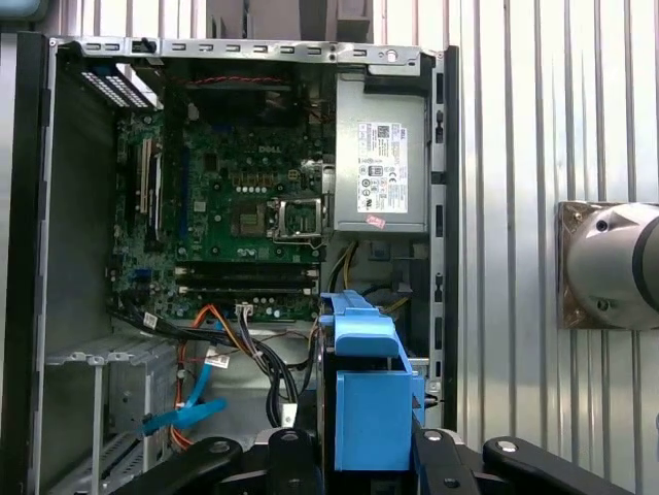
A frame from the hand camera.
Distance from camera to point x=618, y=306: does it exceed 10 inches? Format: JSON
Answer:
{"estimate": true}
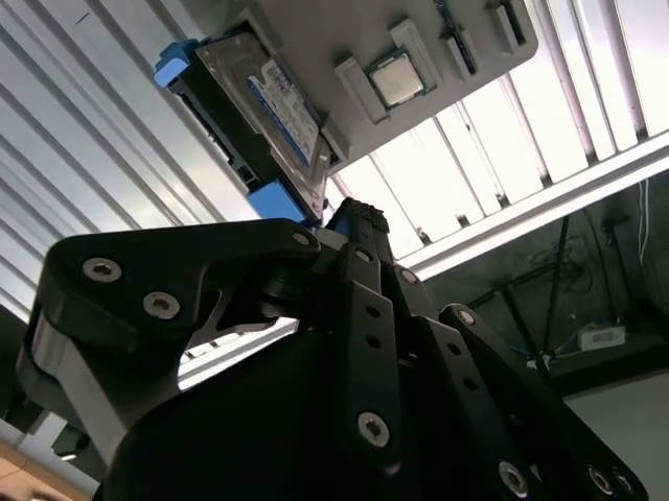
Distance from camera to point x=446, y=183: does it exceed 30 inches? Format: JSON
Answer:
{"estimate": false}
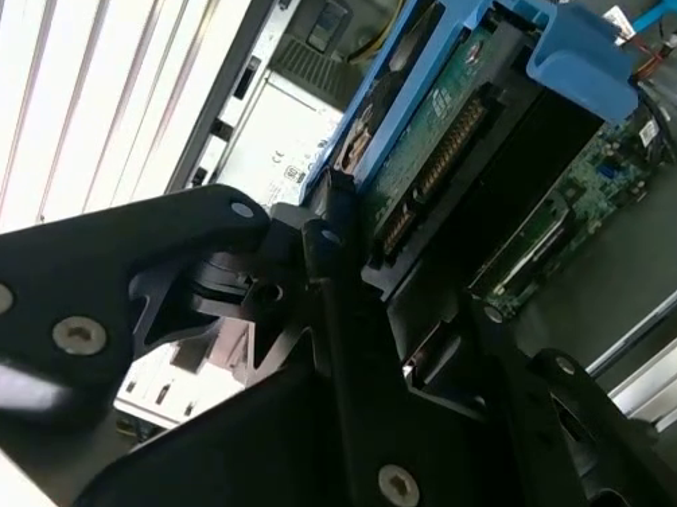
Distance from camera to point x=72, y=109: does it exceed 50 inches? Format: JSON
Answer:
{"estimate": false}
